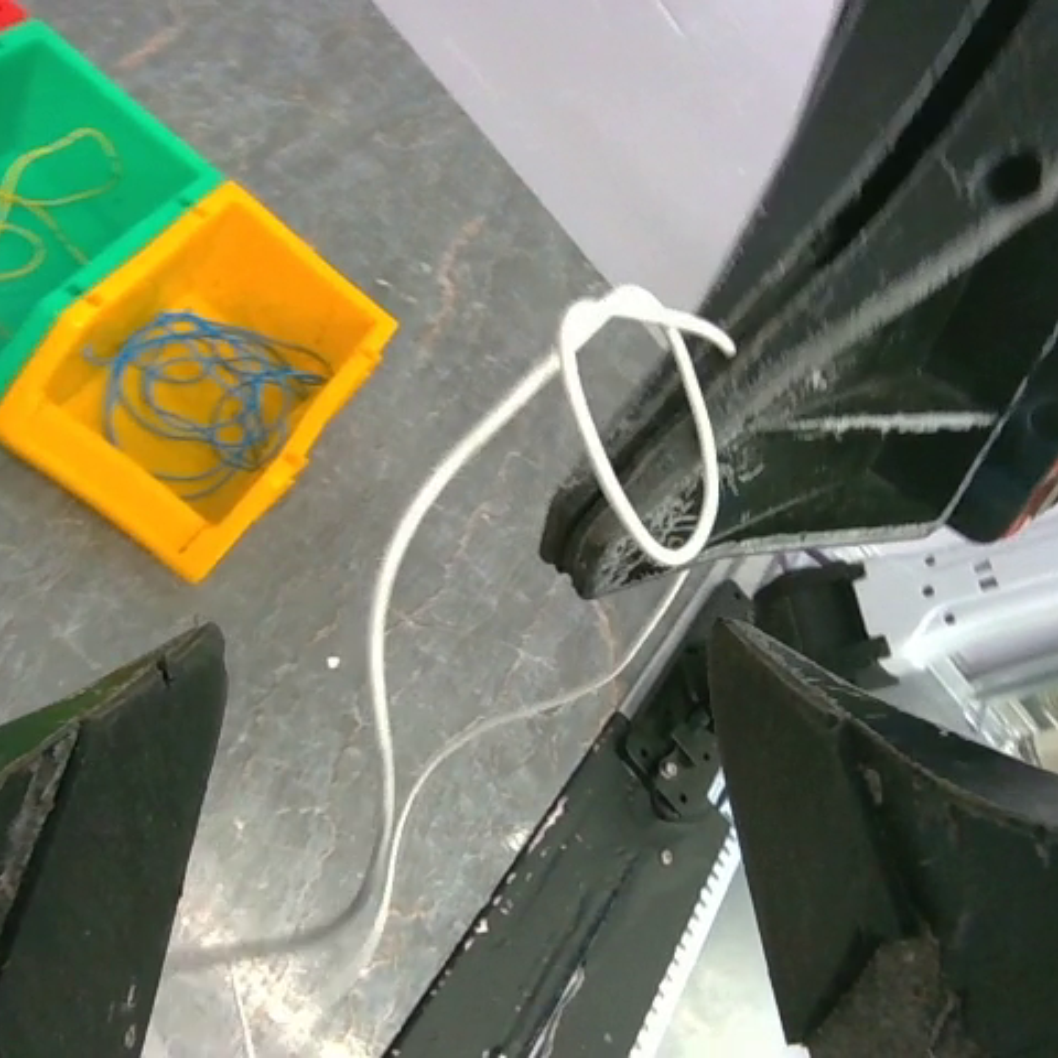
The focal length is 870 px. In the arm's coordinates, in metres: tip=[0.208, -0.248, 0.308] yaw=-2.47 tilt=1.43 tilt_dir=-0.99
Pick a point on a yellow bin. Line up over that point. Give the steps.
Yellow bin: pixel (230, 265)
Spot straight below the gripper: (462, 644)
Offset right in the picture ≈ -0.010 m
Offset up in the picture ≈ 0.321 m
Picture right, in the arm's axes = (cos(yaw), sin(yaw)) = (cos(-2.47), sin(-2.47)) = (-0.783, -0.622)
Picture up, in the arm's axes = (-sin(yaw), cos(yaw)) = (0.622, -0.783)
Move = offset right × picture right + offset up × picture up = -0.010 × (-0.783, -0.622) + 0.321 × (0.622, -0.783) = (0.207, -0.245) m
Goal = tip + move = (0.208, -0.248) + (0.207, -0.245) = (0.415, -0.493) m
Length of the move = √(0.207² + (-0.245)²) = 0.321 m
Already lined up (within 0.02 m)? 0.321 ≥ 0.02, so no
